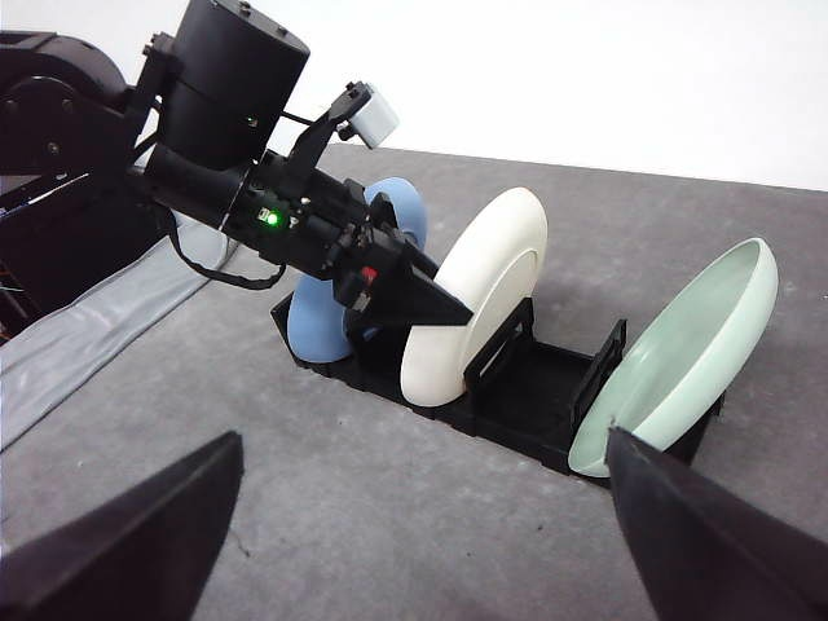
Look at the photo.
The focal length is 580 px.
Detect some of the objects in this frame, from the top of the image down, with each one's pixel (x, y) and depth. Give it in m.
- white plate: [496, 263]; 0.432 m
- blue plate: [316, 329]; 0.517 m
- white plate: [686, 359]; 0.456 m

